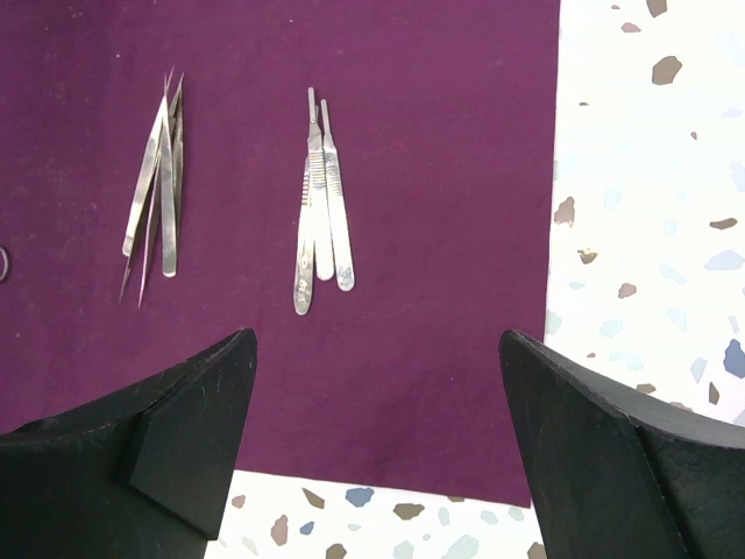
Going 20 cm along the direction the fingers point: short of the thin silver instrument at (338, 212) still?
No.

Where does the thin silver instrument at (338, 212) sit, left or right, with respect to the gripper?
Left, that's it.

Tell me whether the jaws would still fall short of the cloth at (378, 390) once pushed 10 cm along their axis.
No.

